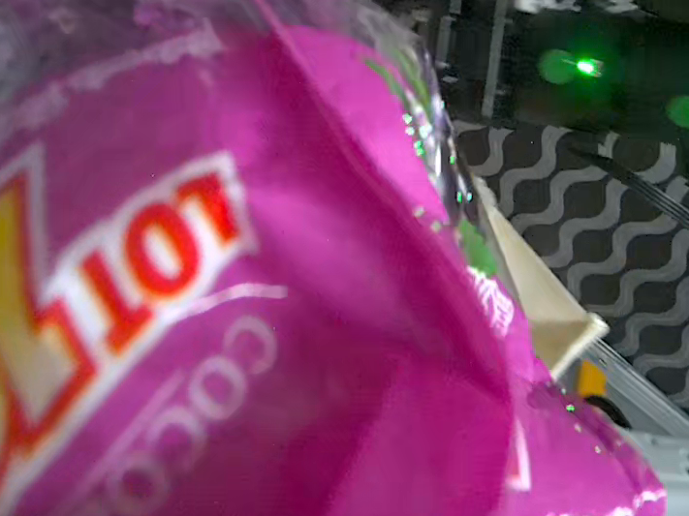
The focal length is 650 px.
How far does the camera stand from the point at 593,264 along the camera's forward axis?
73.9cm

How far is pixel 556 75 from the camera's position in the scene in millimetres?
300

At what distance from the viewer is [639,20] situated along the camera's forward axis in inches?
11.34

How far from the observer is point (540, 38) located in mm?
303

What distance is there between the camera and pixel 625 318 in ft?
2.501

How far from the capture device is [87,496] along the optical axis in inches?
3.03

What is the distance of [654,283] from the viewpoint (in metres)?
0.717

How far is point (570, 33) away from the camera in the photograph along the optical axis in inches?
11.74

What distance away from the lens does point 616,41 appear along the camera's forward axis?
28.8 centimetres
